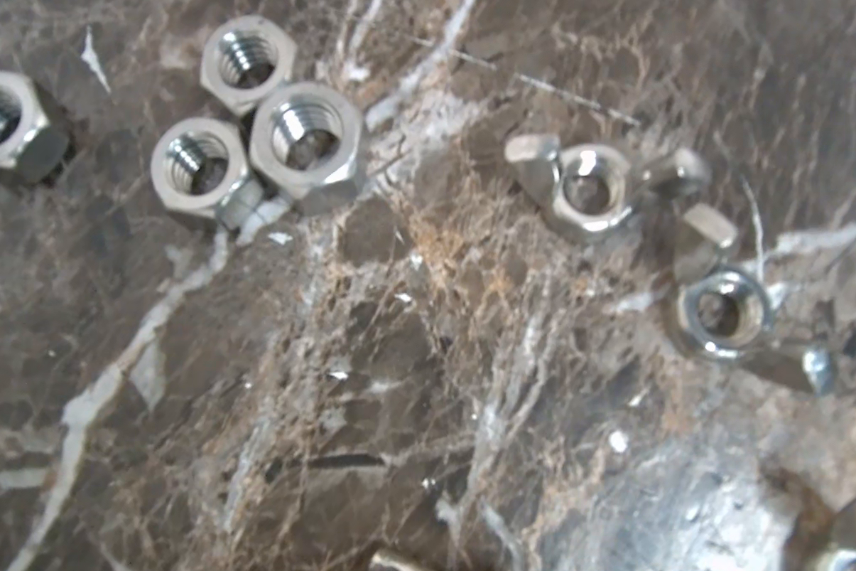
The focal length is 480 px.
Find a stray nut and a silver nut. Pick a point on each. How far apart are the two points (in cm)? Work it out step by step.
Stray nut: pixel (297, 138), depth ≈ 11.4 cm
Silver nut: pixel (3, 123), depth ≈ 11.4 cm
Gap in the image plane ≈ 7.0 cm
Depth gap = 11.4 − 11.4 = 0.0 cm
Straight-line distance = √(gap in the image plane² + depth gap²) = √(7.0² + 0.0²) = 7.0 cm
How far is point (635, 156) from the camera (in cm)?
11.3
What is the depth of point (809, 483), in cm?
10.1
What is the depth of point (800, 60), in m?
0.115
